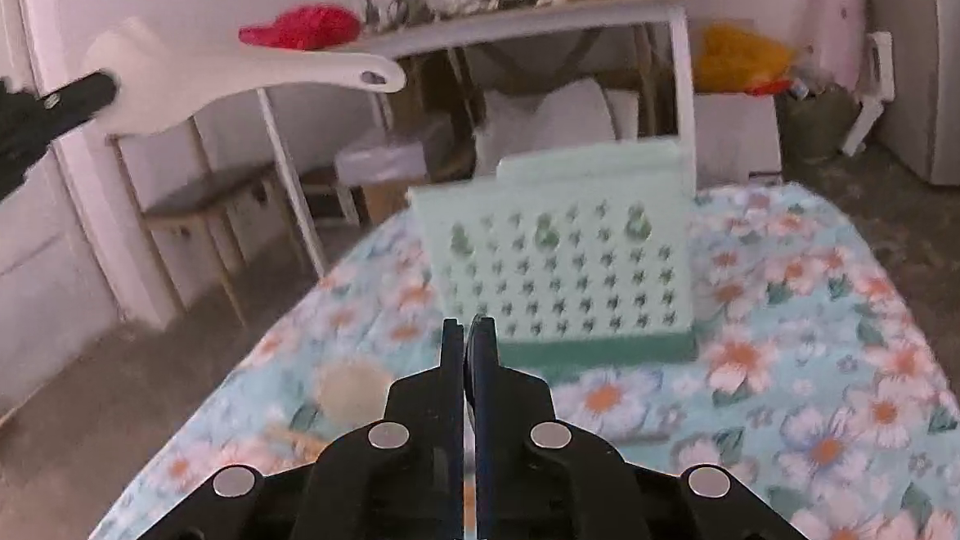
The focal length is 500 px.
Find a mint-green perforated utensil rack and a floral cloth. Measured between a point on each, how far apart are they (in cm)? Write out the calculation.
Mint-green perforated utensil rack: pixel (573, 245), depth ≈ 31.4 cm
Floral cloth: pixel (814, 389), depth ≈ 25.2 cm
Gap across the image ≈ 17.8 cm
Depth gap = 31.4 − 25.2 = 6.2 cm
Straight-line distance = √(gap across the image² + depth gap²) = √(17.8² + 6.2²) = 18.8 cm
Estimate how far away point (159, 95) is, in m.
0.193
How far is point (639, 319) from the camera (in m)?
0.316
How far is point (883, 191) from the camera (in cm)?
132.9
